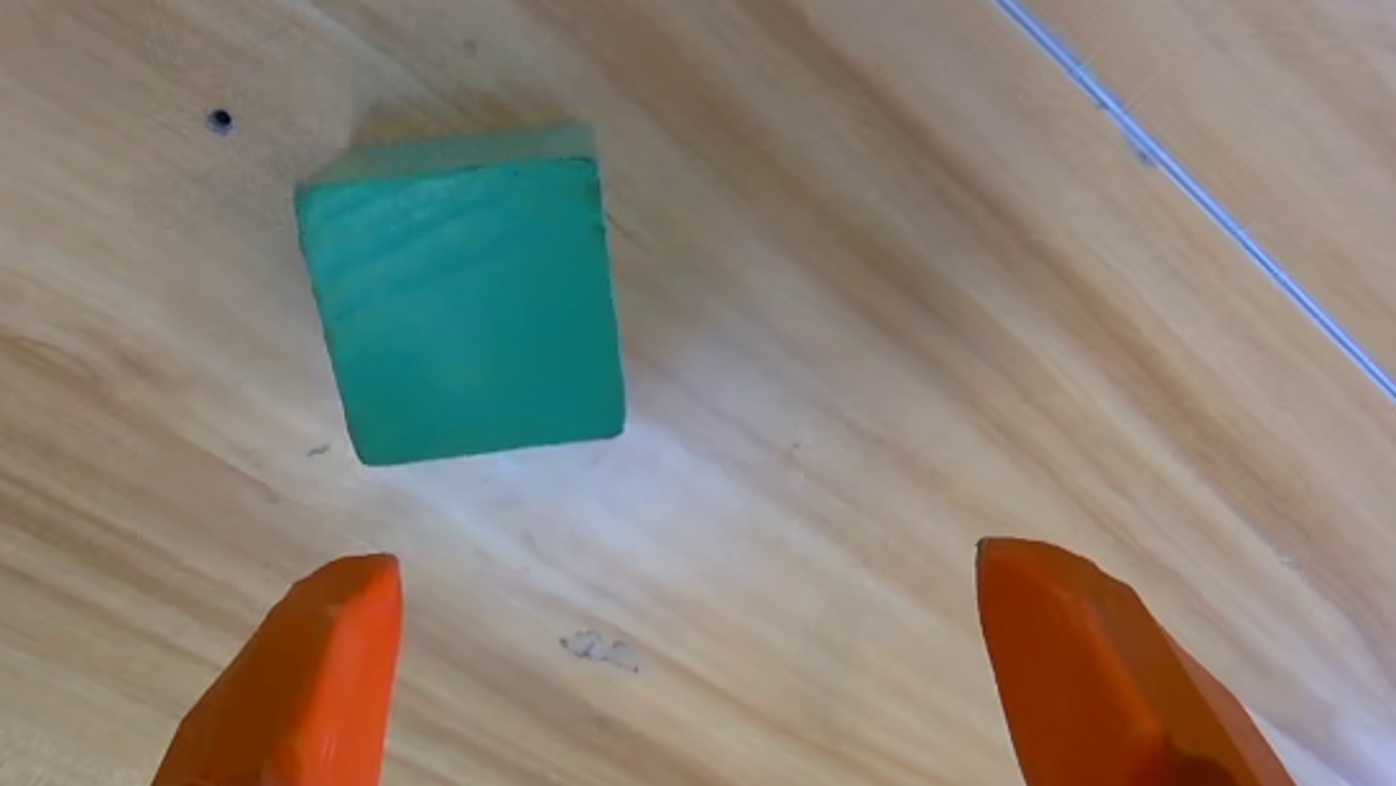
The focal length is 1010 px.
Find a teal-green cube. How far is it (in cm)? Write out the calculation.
Location: (458, 251)
Opposite edges: (320, 313), (608, 277)
Apparent span = √((608 − 320)² + (313 − 277)²) = 290 px
Real span ≈ 4.0 cm
Depth = focal length × real span ÷ apparent span = 1010 × 4.0 ÷ 290 = 13.9 cm
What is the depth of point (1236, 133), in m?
0.172
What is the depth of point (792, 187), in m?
0.172
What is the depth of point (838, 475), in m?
0.198
